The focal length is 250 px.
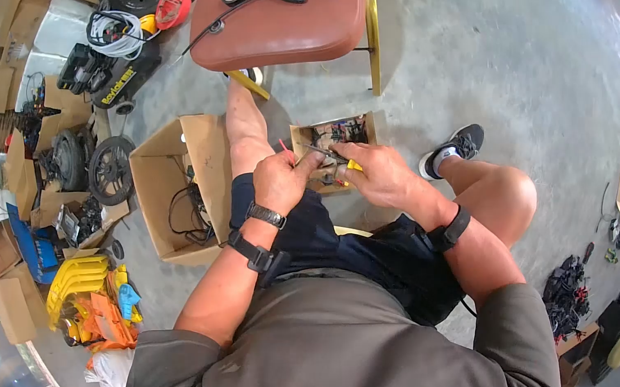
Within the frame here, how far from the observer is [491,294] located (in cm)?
25.1

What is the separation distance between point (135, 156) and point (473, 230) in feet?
3.301

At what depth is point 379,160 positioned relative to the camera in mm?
324

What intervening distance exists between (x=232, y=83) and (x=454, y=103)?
0.731 m

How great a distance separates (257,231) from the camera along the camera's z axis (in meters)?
0.358

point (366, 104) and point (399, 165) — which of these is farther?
point (366, 104)

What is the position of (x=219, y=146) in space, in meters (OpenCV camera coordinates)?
(-0.281, -0.143, 0.736)

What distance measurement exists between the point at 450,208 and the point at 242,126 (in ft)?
1.822

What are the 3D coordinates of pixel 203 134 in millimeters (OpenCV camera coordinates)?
(-322, -177, 700)

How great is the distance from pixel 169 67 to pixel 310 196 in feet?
3.165

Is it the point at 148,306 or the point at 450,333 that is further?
the point at 148,306

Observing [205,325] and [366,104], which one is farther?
[366,104]

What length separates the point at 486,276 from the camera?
259 millimetres

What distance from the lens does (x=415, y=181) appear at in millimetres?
326

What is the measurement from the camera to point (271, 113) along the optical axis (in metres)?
0.877

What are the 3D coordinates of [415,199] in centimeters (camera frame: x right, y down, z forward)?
(14.1, 0.9, 31.6)

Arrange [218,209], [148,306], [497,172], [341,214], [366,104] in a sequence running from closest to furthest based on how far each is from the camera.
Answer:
[497,172] → [218,209] → [366,104] → [341,214] → [148,306]

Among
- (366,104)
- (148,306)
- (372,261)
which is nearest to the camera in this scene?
(372,261)

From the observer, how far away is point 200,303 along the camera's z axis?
0.301m

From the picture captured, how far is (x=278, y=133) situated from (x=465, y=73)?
70.5 centimetres

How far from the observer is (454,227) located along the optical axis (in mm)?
291

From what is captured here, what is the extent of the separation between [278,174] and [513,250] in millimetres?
965

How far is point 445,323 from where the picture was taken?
826 mm
